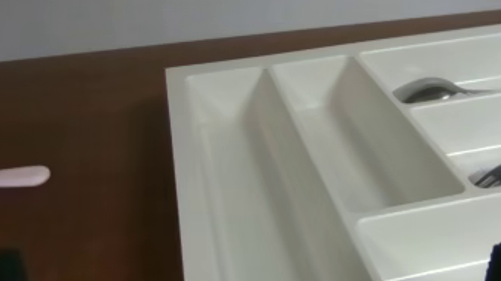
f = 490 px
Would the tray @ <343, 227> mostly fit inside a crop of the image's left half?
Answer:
no
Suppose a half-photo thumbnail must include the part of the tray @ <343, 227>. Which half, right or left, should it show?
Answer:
right
